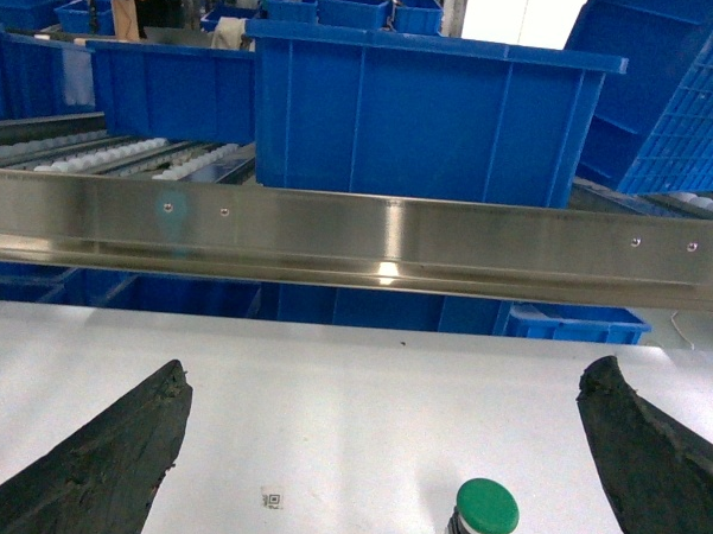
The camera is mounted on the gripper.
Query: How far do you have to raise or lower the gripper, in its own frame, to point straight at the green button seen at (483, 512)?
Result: 0.194 metres down
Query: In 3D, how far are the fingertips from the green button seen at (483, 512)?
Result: 0.228 metres
